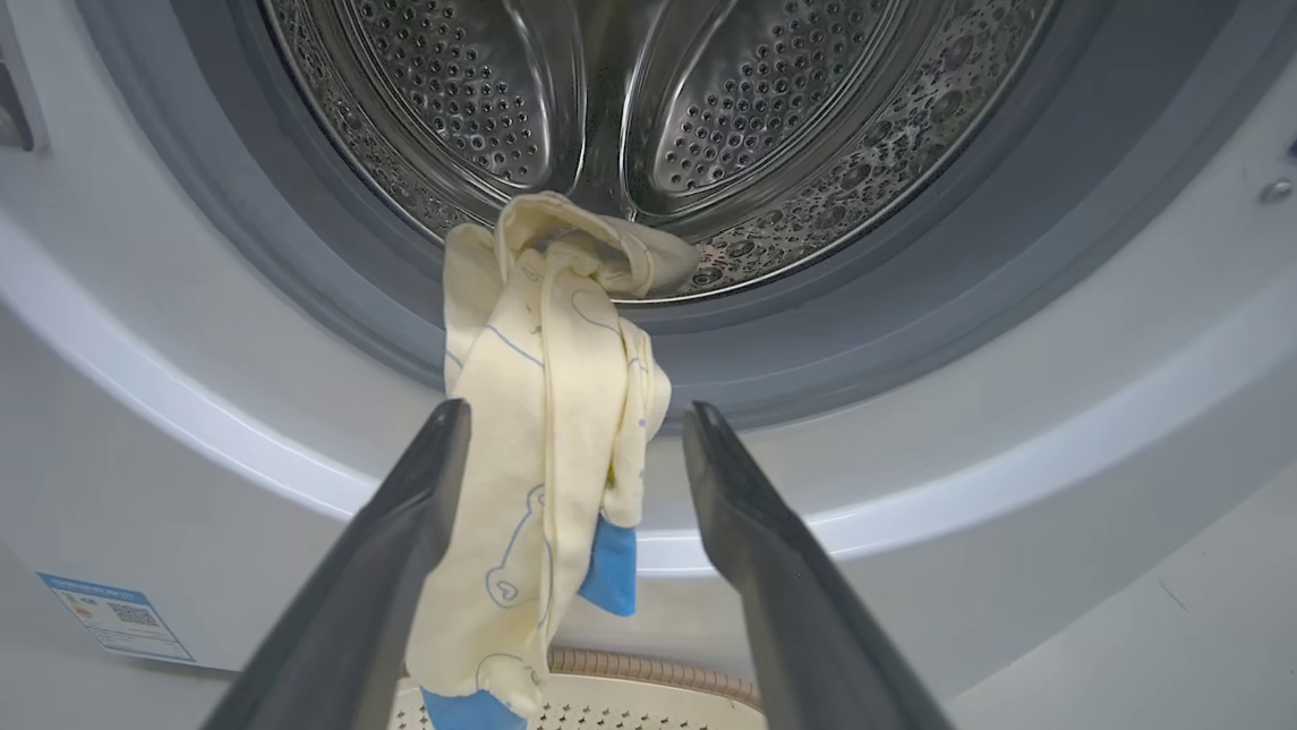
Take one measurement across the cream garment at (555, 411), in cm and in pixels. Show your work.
Physical size ≈ 20.9 cm
Edges: (526, 717), (575, 206)
Size in the image = √((575 − 526)² + (717 − 206)²) = 513 px
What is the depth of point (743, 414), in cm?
22.0
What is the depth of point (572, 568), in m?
0.194
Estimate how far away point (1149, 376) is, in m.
0.204
